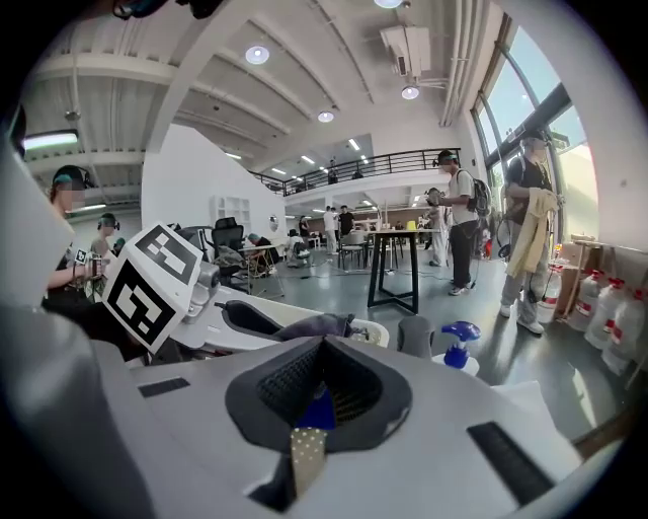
Find the depth of the spot at [212, 163]. Give it in meters. No need to be exact. Just the number. -> 2.6
What depth does the camera see the spot at [184, 301] at, in meters? No need to be exact. Just the number. -> 0.1
between the spot at [224, 239] and the spot at [318, 157] which is further from camera -> spot at [318, 157]
What is the direct line distance between the spot at [314, 181] and the spot at [224, 239], in meters? No need to be exact. Just the number. -> 5.7
How far does the spot at [212, 163] sit from the spot at [184, 301], in meters? No need to be exact. Just the number. -> 4.2
Which of these is closer to the viewer: the spot at [200, 312] or the spot at [334, 350]? -> spot at [334, 350]
Tell me the distance between the camera and the spot at [314, 181]. Give it in meters. No need to be exact. Just the number. -> 6.5
